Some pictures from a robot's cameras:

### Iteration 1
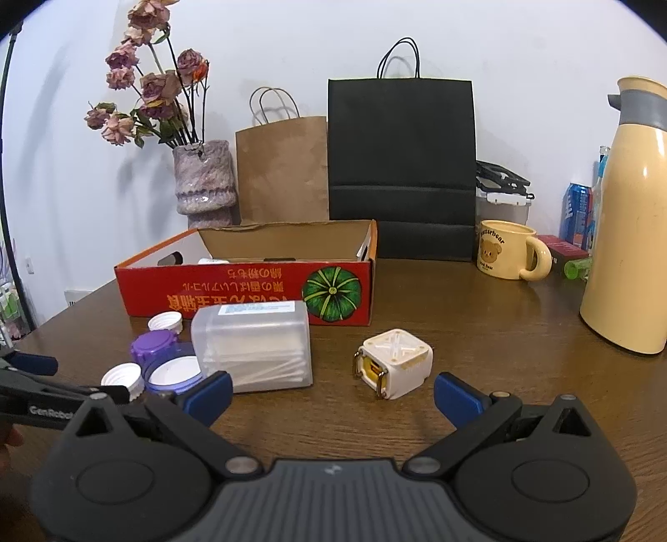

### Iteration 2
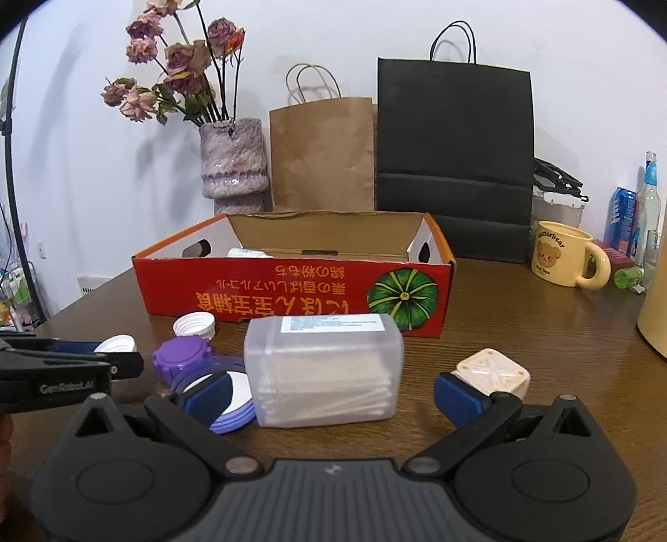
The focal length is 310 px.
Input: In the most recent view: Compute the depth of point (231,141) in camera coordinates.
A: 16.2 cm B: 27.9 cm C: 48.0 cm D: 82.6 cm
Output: C

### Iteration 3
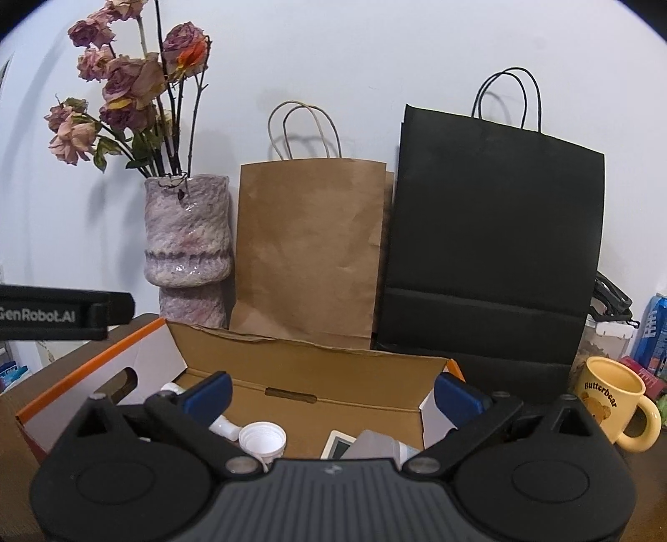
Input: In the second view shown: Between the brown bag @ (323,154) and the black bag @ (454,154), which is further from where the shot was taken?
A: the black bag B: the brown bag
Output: B
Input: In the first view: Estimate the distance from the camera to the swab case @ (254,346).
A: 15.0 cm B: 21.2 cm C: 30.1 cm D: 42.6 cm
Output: B
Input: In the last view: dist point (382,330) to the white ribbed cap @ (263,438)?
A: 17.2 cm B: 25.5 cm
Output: A
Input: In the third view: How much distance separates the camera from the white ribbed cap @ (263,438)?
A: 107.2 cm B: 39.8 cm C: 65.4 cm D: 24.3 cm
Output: D
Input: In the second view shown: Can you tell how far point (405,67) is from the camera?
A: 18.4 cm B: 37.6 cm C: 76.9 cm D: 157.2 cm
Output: B
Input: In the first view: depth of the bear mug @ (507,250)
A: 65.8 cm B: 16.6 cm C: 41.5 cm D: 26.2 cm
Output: C
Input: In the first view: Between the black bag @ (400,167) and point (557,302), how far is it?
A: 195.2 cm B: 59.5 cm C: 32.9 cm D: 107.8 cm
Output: C
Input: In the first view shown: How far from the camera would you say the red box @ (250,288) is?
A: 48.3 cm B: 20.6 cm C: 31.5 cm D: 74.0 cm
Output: C
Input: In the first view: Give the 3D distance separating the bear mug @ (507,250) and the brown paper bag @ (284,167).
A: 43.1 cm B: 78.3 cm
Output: A
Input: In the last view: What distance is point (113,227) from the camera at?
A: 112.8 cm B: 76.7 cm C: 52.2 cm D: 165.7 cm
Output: C
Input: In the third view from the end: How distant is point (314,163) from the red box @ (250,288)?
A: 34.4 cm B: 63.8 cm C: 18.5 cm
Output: A
